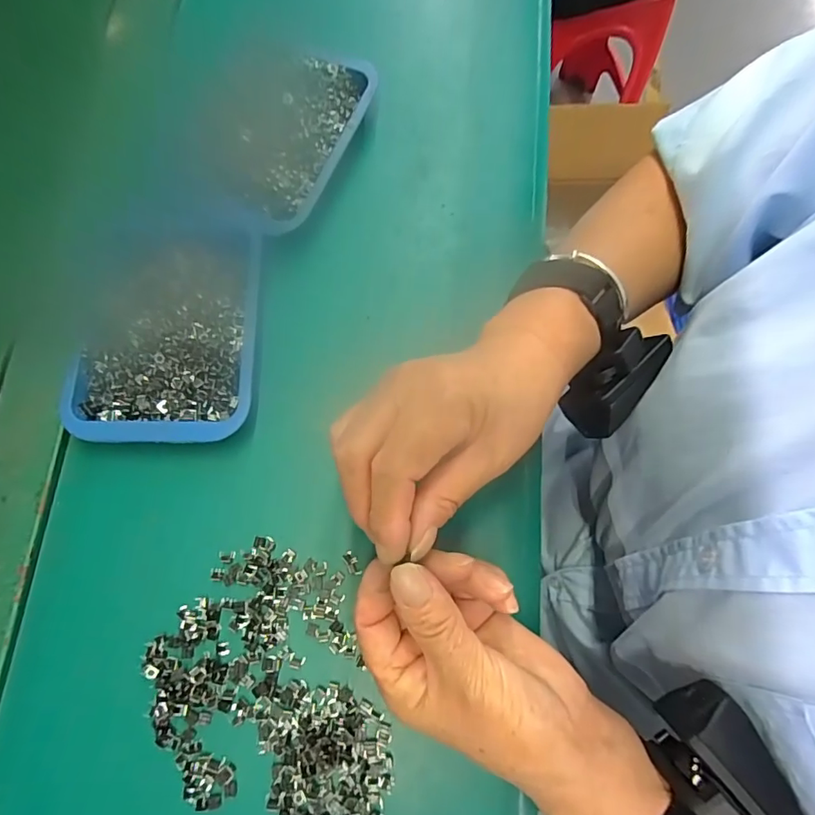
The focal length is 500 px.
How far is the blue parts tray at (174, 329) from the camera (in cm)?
32.4
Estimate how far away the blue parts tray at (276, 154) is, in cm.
35.3
